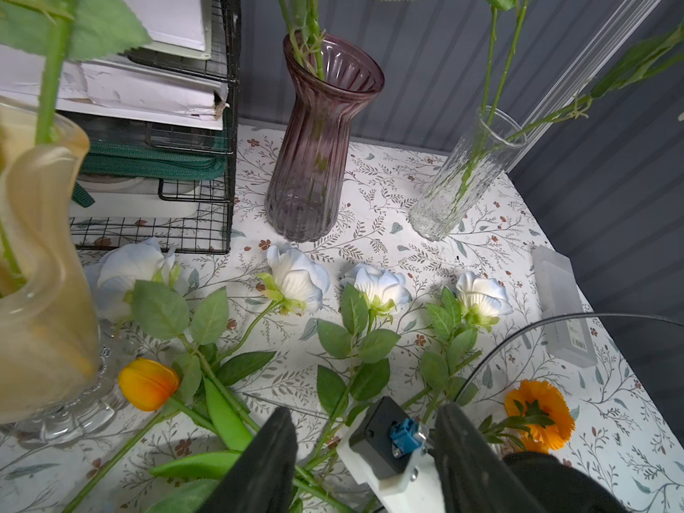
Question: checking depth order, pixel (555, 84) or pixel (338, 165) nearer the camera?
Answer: Pixel (338, 165).

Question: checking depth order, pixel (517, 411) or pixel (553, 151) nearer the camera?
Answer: Pixel (517, 411).

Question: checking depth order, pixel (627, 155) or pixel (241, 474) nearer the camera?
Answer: Pixel (241, 474).

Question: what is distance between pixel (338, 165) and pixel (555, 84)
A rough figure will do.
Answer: 60 cm.

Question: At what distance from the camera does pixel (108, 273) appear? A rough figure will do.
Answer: 28 cm.

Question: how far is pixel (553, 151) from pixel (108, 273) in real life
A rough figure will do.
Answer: 83 cm.

